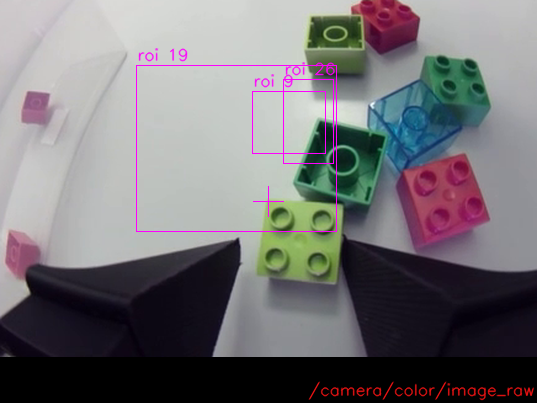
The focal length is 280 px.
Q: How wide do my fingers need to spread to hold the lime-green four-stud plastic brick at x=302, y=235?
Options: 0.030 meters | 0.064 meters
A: 0.030 meters
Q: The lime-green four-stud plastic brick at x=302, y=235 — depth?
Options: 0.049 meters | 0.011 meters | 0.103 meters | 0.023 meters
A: 0.103 meters
